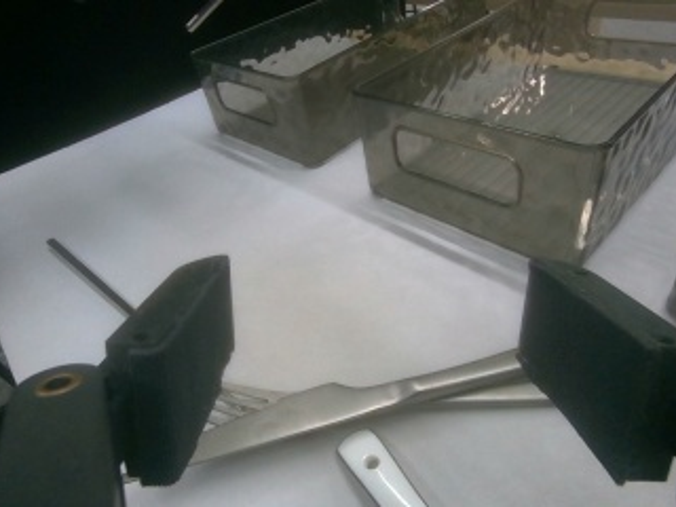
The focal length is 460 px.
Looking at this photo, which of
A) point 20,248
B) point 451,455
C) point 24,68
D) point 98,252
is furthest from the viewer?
point 24,68

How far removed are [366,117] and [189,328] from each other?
23.9cm

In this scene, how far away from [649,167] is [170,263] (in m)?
0.306

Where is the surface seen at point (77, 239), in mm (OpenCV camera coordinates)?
(-205, -11, 357)

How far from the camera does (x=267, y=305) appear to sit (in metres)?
0.267

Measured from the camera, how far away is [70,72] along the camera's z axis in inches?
42.51

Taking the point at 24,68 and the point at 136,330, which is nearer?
the point at 136,330

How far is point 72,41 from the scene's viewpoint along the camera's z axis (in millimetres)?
1051

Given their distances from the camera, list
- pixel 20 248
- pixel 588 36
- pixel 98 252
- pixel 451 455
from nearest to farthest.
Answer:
pixel 451 455 < pixel 98 252 < pixel 20 248 < pixel 588 36

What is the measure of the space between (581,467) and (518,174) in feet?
0.434

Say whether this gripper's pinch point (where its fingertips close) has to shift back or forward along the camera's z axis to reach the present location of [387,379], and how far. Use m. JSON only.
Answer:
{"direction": "forward", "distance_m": 0.104}

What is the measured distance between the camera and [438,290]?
0.253 m

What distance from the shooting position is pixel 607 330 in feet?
0.247

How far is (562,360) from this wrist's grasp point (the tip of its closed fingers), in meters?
0.045

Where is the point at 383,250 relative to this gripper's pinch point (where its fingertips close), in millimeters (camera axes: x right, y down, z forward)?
(20, -9, 173)

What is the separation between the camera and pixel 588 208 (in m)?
0.218

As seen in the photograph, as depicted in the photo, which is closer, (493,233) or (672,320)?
(672,320)

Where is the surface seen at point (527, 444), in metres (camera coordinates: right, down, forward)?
(0.075, 0.076, 0.182)

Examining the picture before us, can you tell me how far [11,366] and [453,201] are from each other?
27.6 cm

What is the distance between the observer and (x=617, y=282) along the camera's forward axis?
9.31 inches

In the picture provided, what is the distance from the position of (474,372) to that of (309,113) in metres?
0.232

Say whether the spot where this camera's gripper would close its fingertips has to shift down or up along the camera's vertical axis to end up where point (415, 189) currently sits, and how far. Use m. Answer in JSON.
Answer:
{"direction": "up", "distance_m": 0.048}

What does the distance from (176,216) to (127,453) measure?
12.30 inches

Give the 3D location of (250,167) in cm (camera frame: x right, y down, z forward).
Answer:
(-7.6, -7.4, 39.7)

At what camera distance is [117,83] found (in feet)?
3.727

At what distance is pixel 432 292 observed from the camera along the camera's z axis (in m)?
0.252

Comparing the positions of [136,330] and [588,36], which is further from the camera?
[588,36]
